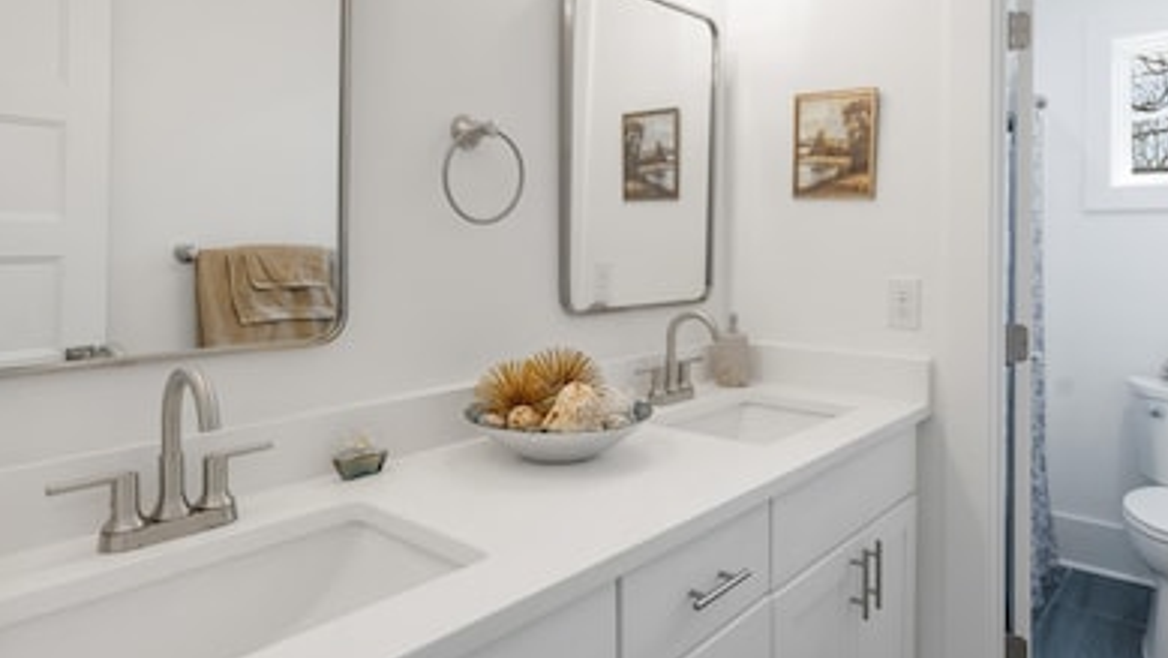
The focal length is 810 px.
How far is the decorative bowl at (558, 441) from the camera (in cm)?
132.9
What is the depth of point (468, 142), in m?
1.54
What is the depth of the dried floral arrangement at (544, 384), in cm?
141.7
